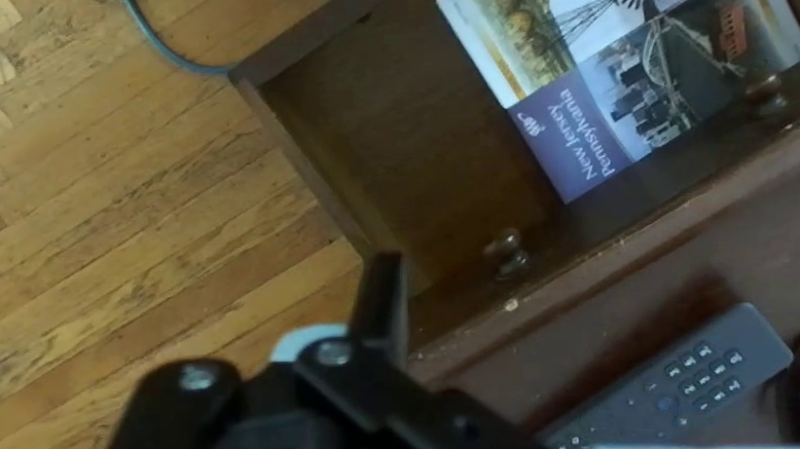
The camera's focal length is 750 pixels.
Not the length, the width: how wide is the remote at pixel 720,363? 0.044 metres
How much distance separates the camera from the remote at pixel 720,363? 0.390 metres
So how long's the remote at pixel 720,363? 0.108 metres
